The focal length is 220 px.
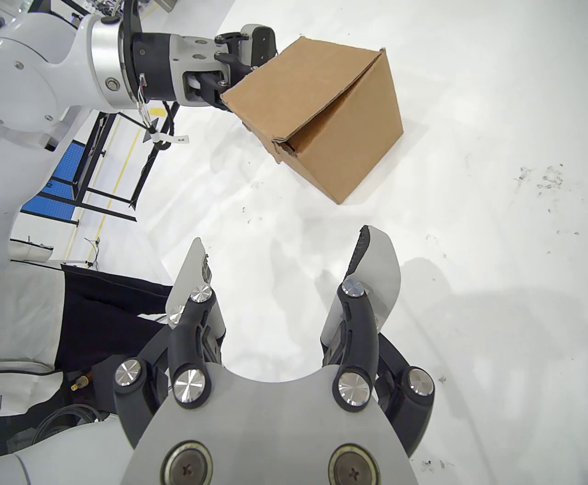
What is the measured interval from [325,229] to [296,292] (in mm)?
65

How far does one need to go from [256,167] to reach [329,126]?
0.166 meters

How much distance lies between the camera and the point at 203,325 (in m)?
0.081

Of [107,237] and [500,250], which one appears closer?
[500,250]

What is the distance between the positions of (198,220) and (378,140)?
268mm

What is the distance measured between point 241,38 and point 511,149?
0.849 feet

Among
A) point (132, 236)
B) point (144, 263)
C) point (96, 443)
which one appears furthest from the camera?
point (132, 236)

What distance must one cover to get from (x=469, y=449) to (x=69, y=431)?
372 mm

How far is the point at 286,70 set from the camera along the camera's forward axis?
15.0 cm

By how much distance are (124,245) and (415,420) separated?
8.440ft

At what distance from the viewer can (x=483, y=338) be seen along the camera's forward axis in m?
0.126

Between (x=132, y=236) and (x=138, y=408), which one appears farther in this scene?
(x=132, y=236)

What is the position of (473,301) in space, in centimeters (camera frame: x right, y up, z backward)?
(12.2, -3.7, -13.2)

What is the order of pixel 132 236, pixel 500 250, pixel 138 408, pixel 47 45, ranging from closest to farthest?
pixel 138 408, pixel 500 250, pixel 47 45, pixel 132 236

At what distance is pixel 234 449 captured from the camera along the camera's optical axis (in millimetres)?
49

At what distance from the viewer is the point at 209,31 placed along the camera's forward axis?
2035 mm

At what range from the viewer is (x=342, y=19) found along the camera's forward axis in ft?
0.801

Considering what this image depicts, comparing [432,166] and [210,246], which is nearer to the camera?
[432,166]

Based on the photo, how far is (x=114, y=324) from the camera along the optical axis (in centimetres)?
66.0

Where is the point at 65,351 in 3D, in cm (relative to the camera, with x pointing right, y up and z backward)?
(-56.1, -28.5, -56.9)

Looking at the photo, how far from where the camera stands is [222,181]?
323 mm

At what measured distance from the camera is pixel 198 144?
0.388m

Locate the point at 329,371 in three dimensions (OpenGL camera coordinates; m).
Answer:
(0.014, -0.037, -0.064)
